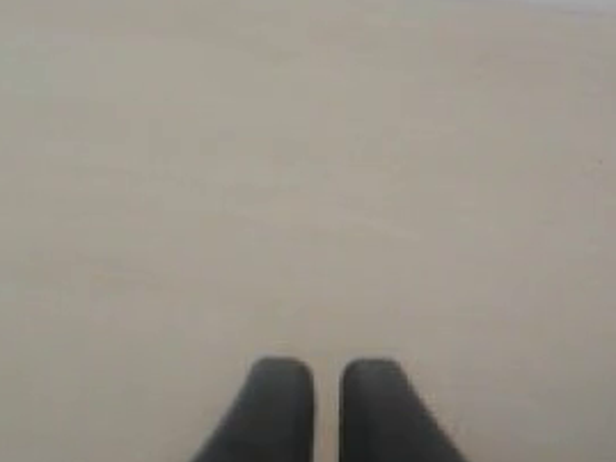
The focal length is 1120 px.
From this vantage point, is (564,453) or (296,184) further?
(296,184)

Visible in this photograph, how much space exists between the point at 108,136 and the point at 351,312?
163mm

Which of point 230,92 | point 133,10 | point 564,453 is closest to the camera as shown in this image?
point 564,453

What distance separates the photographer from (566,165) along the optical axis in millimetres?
537

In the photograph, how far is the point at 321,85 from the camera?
585mm

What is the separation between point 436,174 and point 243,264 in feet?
0.38

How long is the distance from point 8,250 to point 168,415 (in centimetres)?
11.3

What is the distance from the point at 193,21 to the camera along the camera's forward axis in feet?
2.09

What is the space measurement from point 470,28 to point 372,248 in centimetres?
24.2

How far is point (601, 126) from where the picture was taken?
0.57m

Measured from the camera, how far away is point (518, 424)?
0.39 meters

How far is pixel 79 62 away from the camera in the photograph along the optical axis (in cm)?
58.4

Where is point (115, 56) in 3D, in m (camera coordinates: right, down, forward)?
(-0.101, -0.092, 0.593)

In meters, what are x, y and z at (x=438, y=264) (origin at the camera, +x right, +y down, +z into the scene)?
(0.054, 0.014, 0.463)

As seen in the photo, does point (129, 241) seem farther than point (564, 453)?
Yes

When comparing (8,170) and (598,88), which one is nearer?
(8,170)

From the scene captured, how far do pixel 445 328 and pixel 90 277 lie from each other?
0.454ft

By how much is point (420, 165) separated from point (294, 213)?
7.4 centimetres

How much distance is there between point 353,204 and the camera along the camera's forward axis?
49.4 cm

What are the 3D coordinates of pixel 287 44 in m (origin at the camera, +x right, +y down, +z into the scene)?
(-0.011, -0.104, 0.623)

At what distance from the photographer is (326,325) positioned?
425 millimetres

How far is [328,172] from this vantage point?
0.52 metres

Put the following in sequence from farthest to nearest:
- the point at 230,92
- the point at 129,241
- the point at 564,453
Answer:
the point at 230,92
the point at 129,241
the point at 564,453
